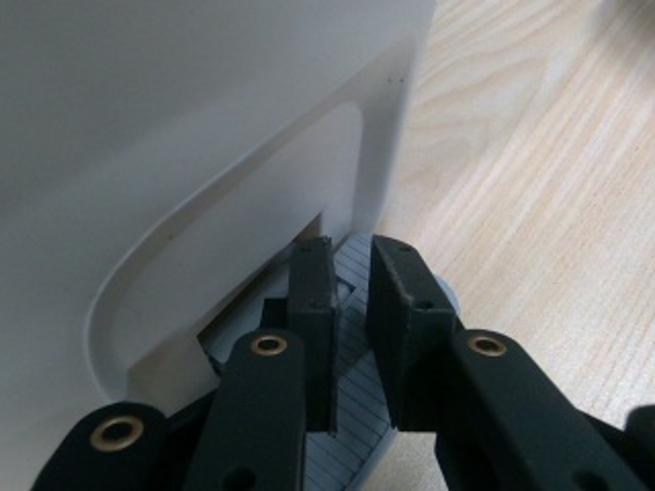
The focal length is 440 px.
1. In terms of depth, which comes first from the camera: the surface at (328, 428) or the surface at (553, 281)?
the surface at (328, 428)
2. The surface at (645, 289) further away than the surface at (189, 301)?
yes
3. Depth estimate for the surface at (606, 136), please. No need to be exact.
about 172 millimetres
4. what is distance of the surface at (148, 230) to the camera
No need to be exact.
about 59 millimetres
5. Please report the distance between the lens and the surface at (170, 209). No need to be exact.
about 60 millimetres
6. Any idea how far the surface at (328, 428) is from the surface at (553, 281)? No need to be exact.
about 89 millimetres
